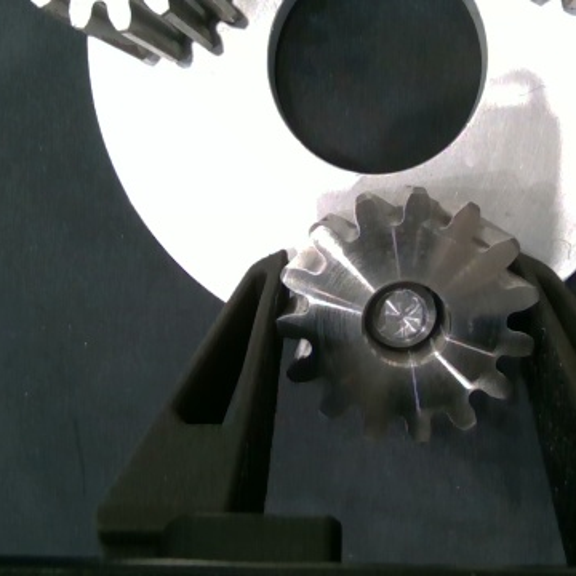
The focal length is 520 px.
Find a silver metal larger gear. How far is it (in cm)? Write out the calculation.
Pixel: (402, 282)
Endpoints: (396, 417), (419, 189)
Apparent size = sqrt((419 - 396)^2 + (417 - 189)^2) = 229 px
True size ≈ 4.4 cm
Distance from the camera = focal length * true size / apparent size = 520 * 4.4 / 229 = 10.0 cm
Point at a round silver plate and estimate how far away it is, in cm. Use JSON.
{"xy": [548, 160], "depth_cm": 12.3}
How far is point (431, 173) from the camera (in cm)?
12.5
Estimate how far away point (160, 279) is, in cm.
14.1
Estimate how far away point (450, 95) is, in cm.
12.6
